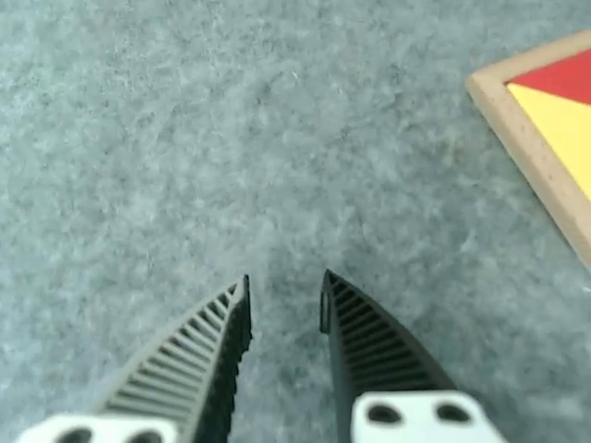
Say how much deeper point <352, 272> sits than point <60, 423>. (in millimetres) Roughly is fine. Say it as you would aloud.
ninety millimetres

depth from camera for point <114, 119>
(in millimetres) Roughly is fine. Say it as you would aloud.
one hundred ninety-eight millimetres

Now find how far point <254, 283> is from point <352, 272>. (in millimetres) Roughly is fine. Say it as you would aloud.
thirty-eight millimetres

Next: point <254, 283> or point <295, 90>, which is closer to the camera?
point <254, 283>

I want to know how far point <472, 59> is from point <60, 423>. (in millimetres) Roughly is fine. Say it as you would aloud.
one hundred ninety-nine millimetres

